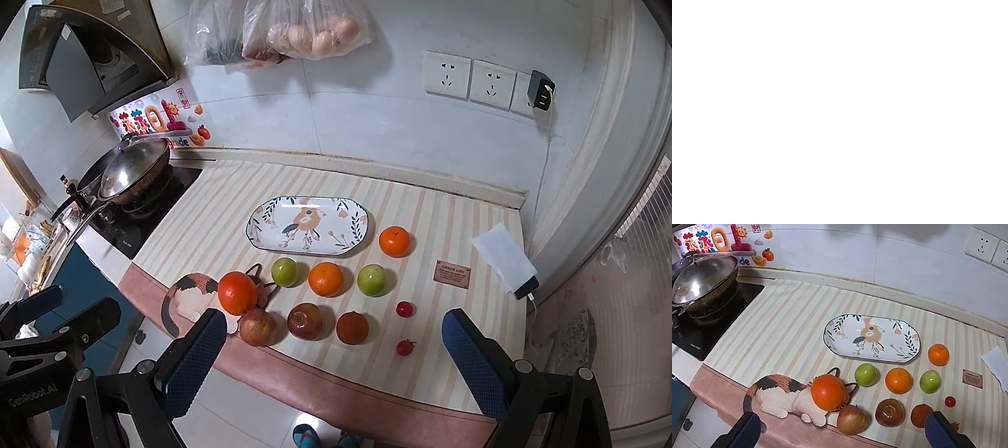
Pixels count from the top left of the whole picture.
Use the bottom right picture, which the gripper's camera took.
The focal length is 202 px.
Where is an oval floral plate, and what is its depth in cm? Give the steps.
Pixel: (906, 348)
Edge pixels: (823, 333), (920, 344)
Size in pixels = √((920 - 823)² + (344 - 333)²) = 98 px
Real size ≈ 27.2 cm
Distance from the camera = focal length · real size / size in pixels = 202 · 27.2 / 98 = 56.1 cm
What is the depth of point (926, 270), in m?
0.564
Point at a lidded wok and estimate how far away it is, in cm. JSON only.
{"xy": [702, 284], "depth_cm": 51.2}
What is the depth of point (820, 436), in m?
0.370
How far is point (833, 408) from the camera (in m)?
0.393
